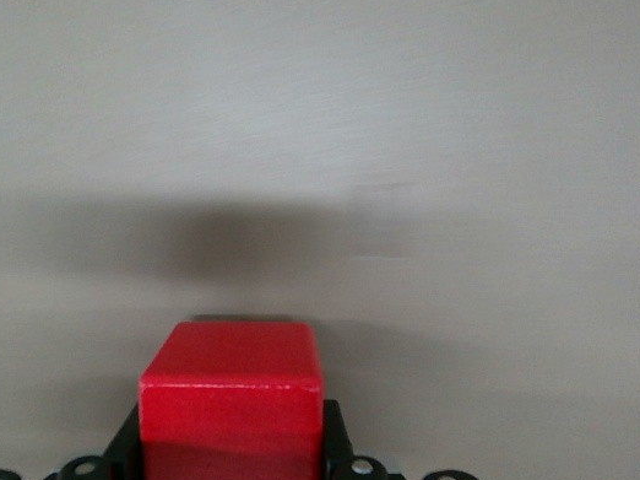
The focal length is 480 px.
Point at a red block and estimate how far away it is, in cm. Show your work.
Pixel: (231, 390)
Edge pixels: (141, 428), (321, 428)
Span in the image = 321 - 141 = 180 px
True span: about 4.8 cm
Depth = focal length * true span / span in the image = 480 * 4.8 / 180 = 12.8 cm
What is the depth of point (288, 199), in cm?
17.2
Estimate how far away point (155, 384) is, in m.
0.12
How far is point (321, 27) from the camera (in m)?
0.16
